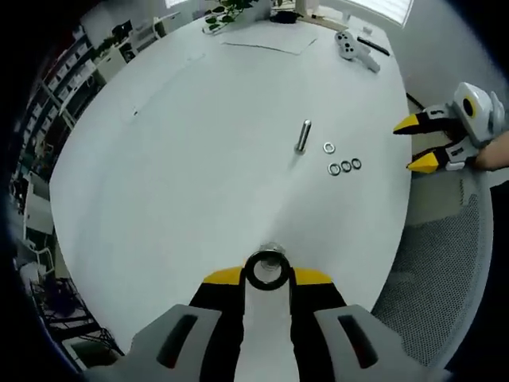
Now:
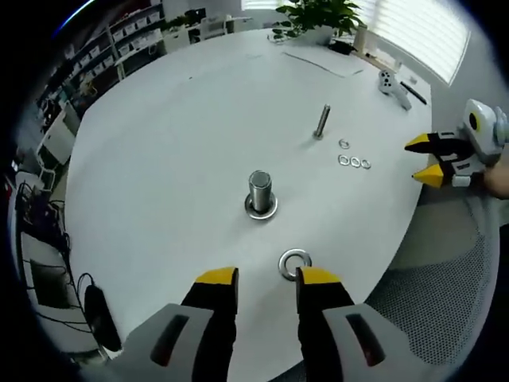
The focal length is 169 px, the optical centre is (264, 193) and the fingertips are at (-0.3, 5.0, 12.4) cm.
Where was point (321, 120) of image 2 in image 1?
[302, 135]
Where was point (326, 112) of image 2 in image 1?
[307, 128]
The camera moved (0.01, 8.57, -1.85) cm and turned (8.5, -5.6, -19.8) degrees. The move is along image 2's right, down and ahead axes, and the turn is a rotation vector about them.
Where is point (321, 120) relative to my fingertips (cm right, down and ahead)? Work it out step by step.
Same point in image 1: (302, 135)
Lens distortion: too large to triangulate
Depth ≈ 21.6 cm
Right of the camera ≈ 8.2 cm
Down from the camera ≈ -10.4 cm
From the fingertips = (right, down, depth) − fingertips = (8.2, -10.4, 21.6) − (-0.3, 5.0, 12.4) = (8.5, -15.4, 9.2) cm
Between the fingers? no
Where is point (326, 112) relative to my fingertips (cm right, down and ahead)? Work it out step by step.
Same point in image 1: (307, 128)
Lens distortion: too large to triangulate
Depth ≈ 20.0 cm
Right of the camera ≈ 8.5 cm
Down from the camera ≈ -11.0 cm
From the fingertips = (right, down, depth) − fingertips = (8.5, -11.0, 20.0) − (-0.3, 5.0, 12.4) = (8.8, -16.0, 7.6) cm
Between the fingers? no
